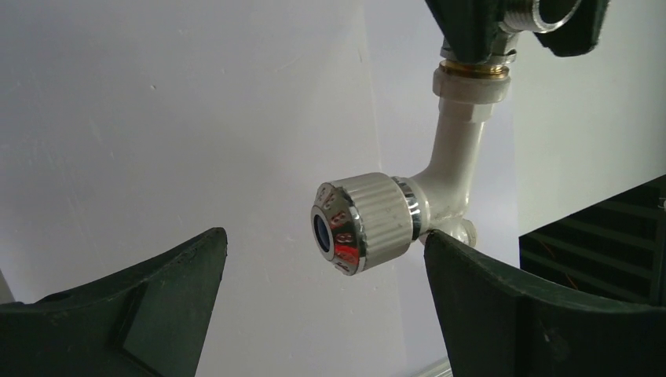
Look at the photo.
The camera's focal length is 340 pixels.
### From where the camera is, is point column 324, row 160 the more distant one compared to point column 645, row 23?
A) Yes
B) No
B) No

### Estimate the camera's range to point column 300, row 314.
A) 0.159 m
B) 1.274 m
C) 0.636 m
D) 0.318 m
C) 0.636 m

### Give me the depth of point column 332, row 269.
A) 0.320 m
B) 0.644 m
B) 0.644 m

### For this image, determine the depth of point column 555, row 272.
A) 2.042 m
B) 4.316 m
C) 9.122 m
D) 19.278 m
A) 2.042 m

